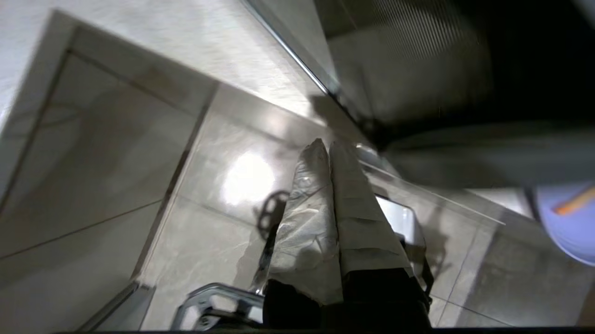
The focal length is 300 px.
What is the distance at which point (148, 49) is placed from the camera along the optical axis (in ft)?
1.14

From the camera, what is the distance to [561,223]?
0.36 meters

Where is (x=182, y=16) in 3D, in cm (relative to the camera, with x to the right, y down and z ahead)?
(-13.3, -18.0, 34.8)

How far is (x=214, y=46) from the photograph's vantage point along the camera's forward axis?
1.154ft

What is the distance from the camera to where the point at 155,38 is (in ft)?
1.14

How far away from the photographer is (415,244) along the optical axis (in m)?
0.97

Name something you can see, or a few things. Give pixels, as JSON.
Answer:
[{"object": "door", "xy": [418, 70]}]

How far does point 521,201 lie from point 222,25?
41.5 cm

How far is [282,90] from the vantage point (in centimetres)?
35.8

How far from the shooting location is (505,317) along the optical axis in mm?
1219

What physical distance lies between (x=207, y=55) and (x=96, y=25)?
0.428 feet

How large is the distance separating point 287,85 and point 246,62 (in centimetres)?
5.4

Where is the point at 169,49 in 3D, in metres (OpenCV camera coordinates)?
(-0.148, -0.142, 0.349)

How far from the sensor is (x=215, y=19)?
349mm
